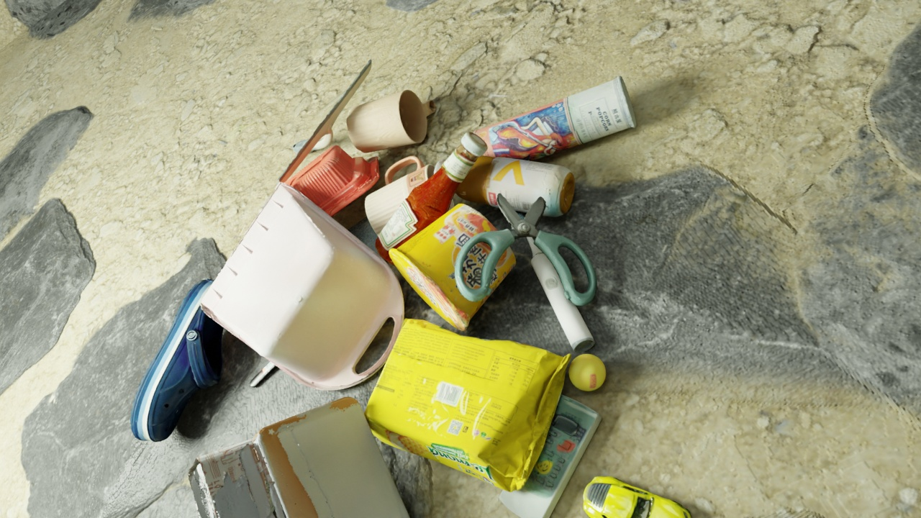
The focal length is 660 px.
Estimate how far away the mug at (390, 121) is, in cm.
107.7
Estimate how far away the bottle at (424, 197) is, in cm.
87.0
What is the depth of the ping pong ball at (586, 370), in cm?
72.4
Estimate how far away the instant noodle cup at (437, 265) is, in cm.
83.4
